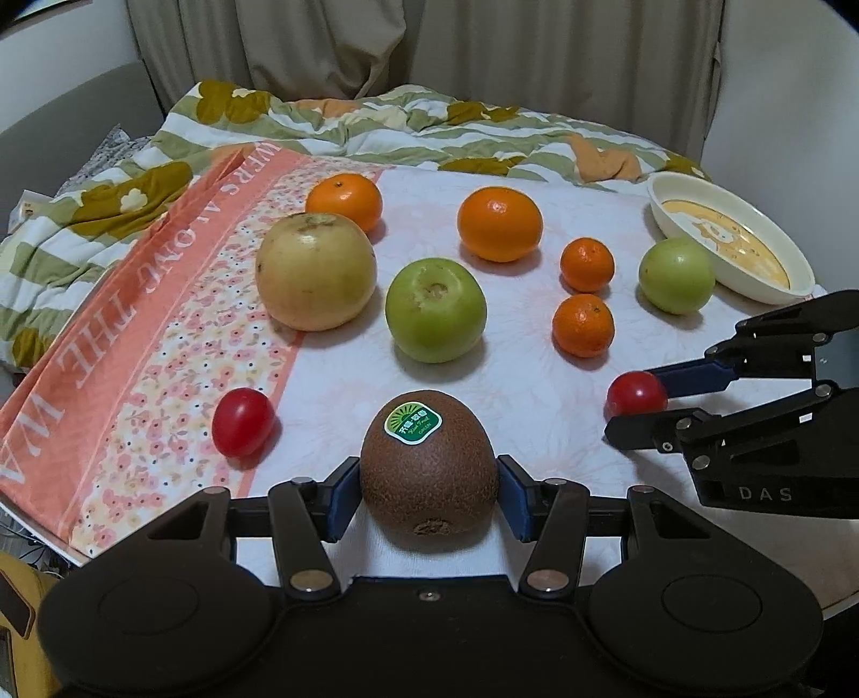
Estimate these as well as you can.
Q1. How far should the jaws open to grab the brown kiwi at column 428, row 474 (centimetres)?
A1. Side to side, the width of the brown kiwi at column 428, row 474 is about 4.8 cm.

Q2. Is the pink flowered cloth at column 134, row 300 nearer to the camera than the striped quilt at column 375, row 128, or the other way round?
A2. For the striped quilt at column 375, row 128 versus the pink flowered cloth at column 134, row 300, closer to the camera is the pink flowered cloth.

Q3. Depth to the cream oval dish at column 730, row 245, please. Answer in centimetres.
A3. The distance between the lens and the cream oval dish at column 730, row 245 is 30.7 cm.

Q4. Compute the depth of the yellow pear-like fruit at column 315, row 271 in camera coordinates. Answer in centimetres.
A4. In camera coordinates, the yellow pear-like fruit at column 315, row 271 has a depth of 19.5 cm.

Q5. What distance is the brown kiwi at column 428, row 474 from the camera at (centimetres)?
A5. The brown kiwi at column 428, row 474 sits 12.9 cm from the camera.

